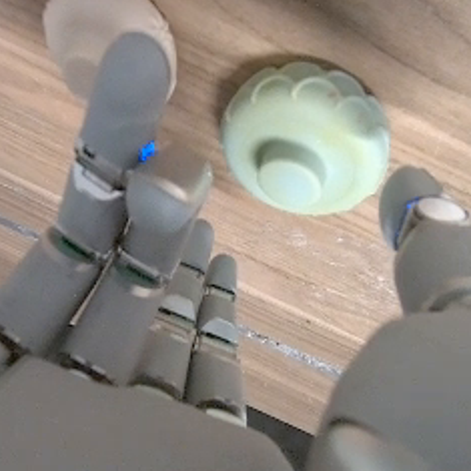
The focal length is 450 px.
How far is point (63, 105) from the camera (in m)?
0.22
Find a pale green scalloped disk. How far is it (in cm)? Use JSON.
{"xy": [301, 141], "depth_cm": 15.7}
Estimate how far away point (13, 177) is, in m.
0.31
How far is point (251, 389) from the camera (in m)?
0.54
